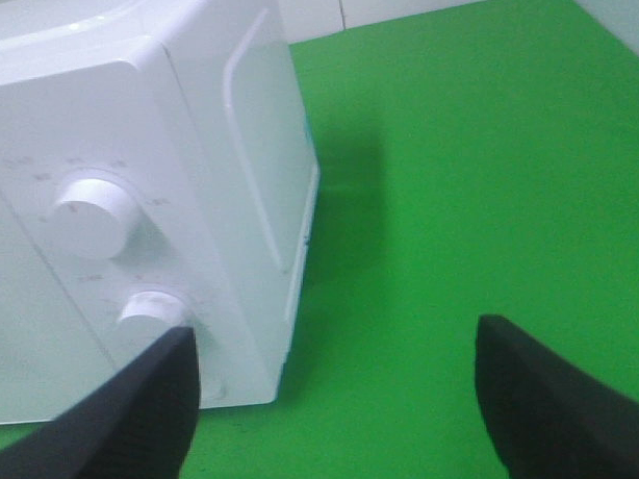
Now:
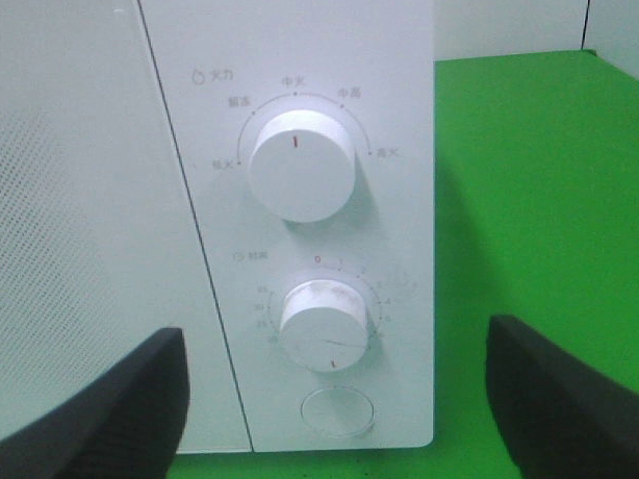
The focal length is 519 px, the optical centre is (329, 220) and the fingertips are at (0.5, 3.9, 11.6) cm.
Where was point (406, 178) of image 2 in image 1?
[180, 217]
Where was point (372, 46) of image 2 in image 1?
[120, 132]
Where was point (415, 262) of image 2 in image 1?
[211, 274]
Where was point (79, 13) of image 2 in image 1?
out of view
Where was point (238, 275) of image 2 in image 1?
[87, 292]
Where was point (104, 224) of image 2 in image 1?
out of view
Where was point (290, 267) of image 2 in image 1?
[122, 284]
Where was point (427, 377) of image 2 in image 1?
[252, 353]
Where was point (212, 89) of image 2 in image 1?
[21, 170]
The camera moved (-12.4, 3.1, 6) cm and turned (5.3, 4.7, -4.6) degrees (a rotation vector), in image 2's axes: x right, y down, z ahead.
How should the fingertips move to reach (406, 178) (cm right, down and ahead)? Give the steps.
Match in image 1: (180, 217)
Lens distortion: small
Corrected for the turn = (180, 217) rotated by (-5.3, -4.7, 4.6) degrees = (131, 252)
Shift in x = 131 - 406 = -275 px
Pixels from centre = 131 - 329 = -198 px
Depth = (focal length * move right - pixels from centre * move ahead) / shift = (519 * (-12.4) - (-198) * 6) / (-275) = (-6435.6 - (-1188)) / (-275) = -5247.6 / (-275) = 19.1 cm
Right of the camera = (x - centre x) * depth / focal length = (406 - 329) * 19.1 / 519 = 2.8 cm
Down from the camera = (y - centre y) * depth / focal length = (178 - 220) * 19.1 / 519 = -1.5 cm
From the fingertips = (right, down, depth) - fingertips = (2.8, -1.5, 19.1) - (0.5, 3.9, 11.6) = (2.3, -5.4, 7.5) cm
Is that point where the fingertips would close? no
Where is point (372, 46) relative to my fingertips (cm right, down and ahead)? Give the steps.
Match in image 1: (120, 132)
Lens distortion: small
Corrected for the turn = (120, 132) rotated by (-5.3, -4.7, 4.6) degrees = (78, 160)
Shift in x = 78 - 372 = -294 px
Pixels from centre = 78 - 329 = -251 px
Depth = (focal length * move right - pixels from centre * move ahead) / shift = (519 * (-12.4) - (-251) * 6) / (-294) = (-6435.6 - (-1506)) / (-294) = -4929.6 / (-294) = 16.8 cm
Right of the camera = (x - centre x) * depth / focal length = (372 - 329) * 16.8 / 519 = 1.4 cm
Down from the camera = (y - centre y) * depth / focal length = (46 - 220) * 16.8 / 519 = -5.6 cm
From the fingertips = (right, down, depth) - fingertips = (1.4, -5.6, 16.8) - (0.5, 3.9, 11.6) = (0.9, -9.5, 5.2) cm
Is that point where the fingertips would close? no
